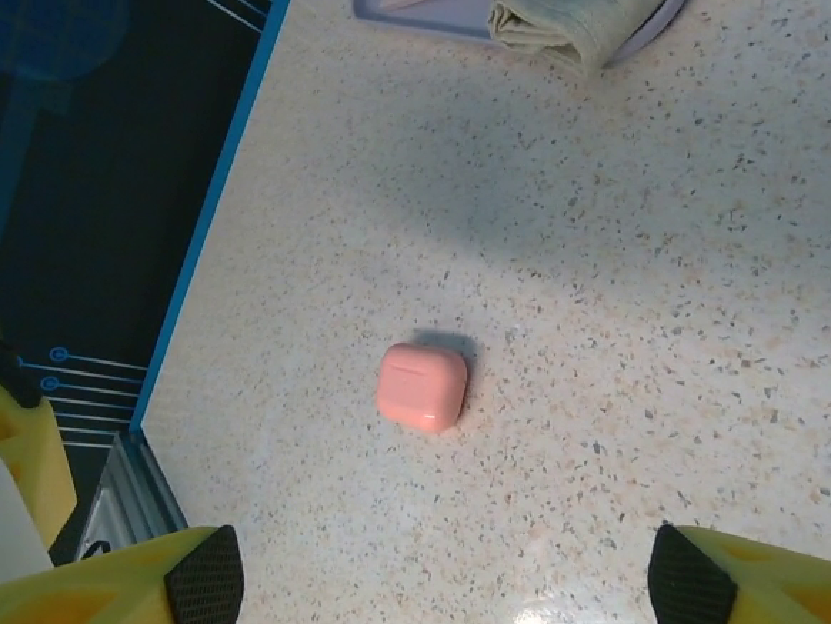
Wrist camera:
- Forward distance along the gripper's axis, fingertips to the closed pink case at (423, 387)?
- The closed pink case at (423, 387) is 18.2 cm ahead.
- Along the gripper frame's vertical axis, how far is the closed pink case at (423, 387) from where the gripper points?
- For the arm to point straight at the closed pink case at (423, 387), its up/down shift in the tool frame is 7.5 cm down.
